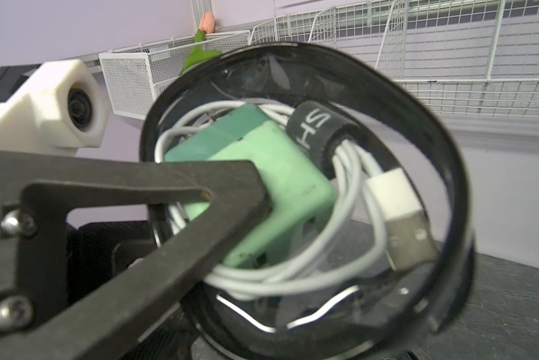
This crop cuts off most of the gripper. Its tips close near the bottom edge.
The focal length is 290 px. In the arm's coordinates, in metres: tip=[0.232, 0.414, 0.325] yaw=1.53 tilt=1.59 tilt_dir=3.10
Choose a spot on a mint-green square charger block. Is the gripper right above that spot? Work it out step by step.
Mint-green square charger block: pixel (284, 175)
Spot straight below the gripper: (230, 351)
Gap right in the image ≈ 0.024 m
Gap up in the image ≈ 0.013 m
Image right, in the arm's axes = (cos(yaw), sin(yaw)) = (cos(1.53), sin(1.53)) = (0.041, 0.999)
Image up, in the arm's axes = (-sin(yaw), cos(yaw)) = (-0.999, 0.041)
Move = gap right × image right + gap up × image up = 0.024 × (0.041, 0.999) + 0.013 × (-0.999, 0.041) = (-0.012, 0.025) m
Goal = tip + move = (0.232, 0.414) + (-0.012, 0.025) = (0.220, 0.439) m
Length of the move = √((-0.012)² + 0.025²) = 0.028 m
Lined up (within 0.02 m)? 0.028 ≥ 0.02, so no
